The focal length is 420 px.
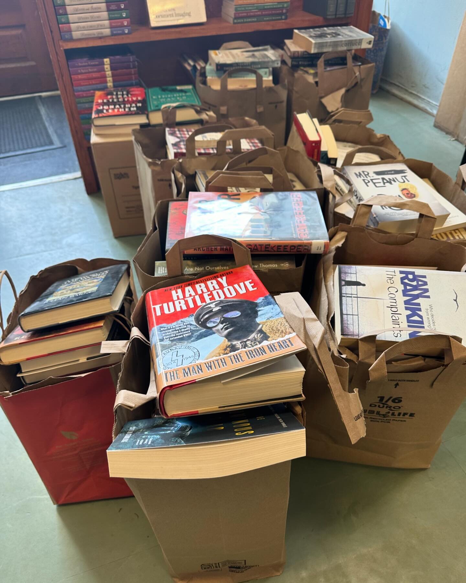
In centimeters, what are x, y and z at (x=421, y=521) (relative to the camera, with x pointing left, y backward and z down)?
(-50, -112, 60)

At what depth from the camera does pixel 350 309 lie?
956 millimetres

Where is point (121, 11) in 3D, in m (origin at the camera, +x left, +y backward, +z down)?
(0.51, -1.94, -1.28)

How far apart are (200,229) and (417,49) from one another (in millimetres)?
3410

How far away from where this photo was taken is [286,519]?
0.96 metres

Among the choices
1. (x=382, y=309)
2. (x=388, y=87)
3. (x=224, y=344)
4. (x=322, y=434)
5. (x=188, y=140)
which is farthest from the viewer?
(x=388, y=87)

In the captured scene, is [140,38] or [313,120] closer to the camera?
[313,120]

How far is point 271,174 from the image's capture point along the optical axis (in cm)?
138

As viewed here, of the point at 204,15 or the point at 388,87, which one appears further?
the point at 388,87

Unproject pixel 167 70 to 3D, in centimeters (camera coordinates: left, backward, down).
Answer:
(39, -251, -130)

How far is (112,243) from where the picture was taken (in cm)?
214

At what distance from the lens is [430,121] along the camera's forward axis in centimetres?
327

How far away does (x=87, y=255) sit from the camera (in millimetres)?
2062

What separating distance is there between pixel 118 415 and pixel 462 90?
3.24 metres

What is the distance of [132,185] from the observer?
6.60ft

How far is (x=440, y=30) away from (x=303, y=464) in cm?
341

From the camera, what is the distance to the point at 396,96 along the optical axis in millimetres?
3693

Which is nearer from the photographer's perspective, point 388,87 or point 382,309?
point 382,309

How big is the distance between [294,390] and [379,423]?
0.43m

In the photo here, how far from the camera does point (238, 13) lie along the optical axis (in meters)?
2.08

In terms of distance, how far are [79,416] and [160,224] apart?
0.56 meters

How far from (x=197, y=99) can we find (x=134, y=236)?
74 cm

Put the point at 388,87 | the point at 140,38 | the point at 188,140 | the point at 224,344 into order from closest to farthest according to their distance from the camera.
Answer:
the point at 224,344, the point at 188,140, the point at 140,38, the point at 388,87
